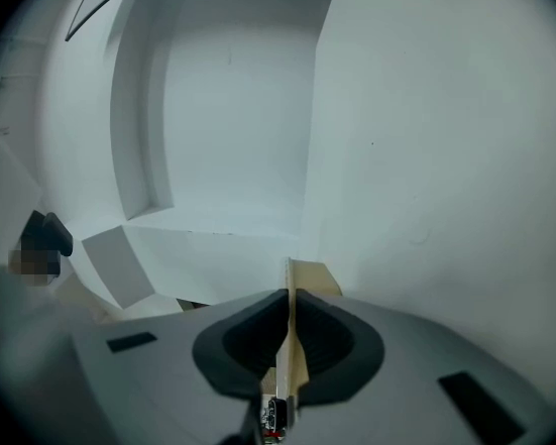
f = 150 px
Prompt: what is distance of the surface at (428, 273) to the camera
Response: I'd say 4.0 cm.

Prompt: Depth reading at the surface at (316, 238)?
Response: About 23.6 cm from the camera.

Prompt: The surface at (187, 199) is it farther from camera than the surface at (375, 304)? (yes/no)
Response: Yes.

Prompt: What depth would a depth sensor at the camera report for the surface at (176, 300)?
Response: The surface at (176, 300) sits about 74.8 cm away.

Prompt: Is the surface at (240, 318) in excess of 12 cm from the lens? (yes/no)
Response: No.

